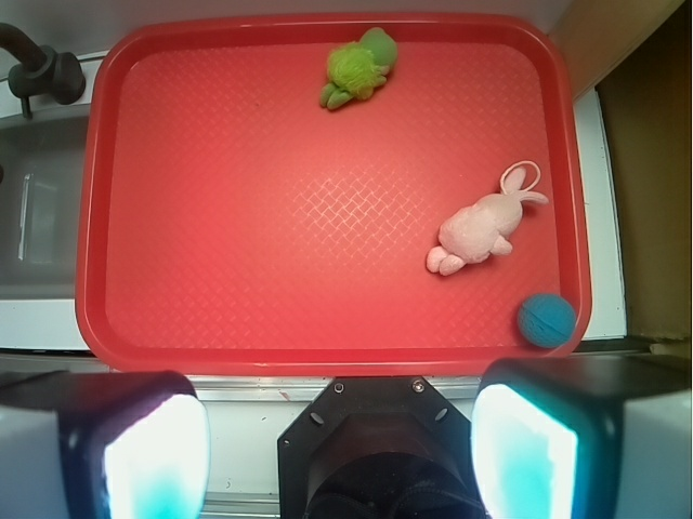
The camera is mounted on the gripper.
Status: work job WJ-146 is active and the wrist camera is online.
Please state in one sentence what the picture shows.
The picture shows a red tray, seen from above, holding a green plush toy, a pink plush rabbit and a blue ball.
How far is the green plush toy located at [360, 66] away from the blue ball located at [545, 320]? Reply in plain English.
As the crow flies, the green plush toy located at [360, 66] to the blue ball located at [545, 320] is 25.1 cm.
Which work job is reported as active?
Work job WJ-146.
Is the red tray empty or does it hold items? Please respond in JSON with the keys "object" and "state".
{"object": "red tray", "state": "holds items"}
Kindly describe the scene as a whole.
A red tray with a textured surface lies beneath the camera, carrying a green soft toy near its far edge, a pink plush rabbit towards the right and a blue ball in the near right corner. A grey sink with a dark tap is partly visible on the left, and a brown surface stands on the right. Parts of the gripper, including two brightly lit fingers, appear along the bottom edge.
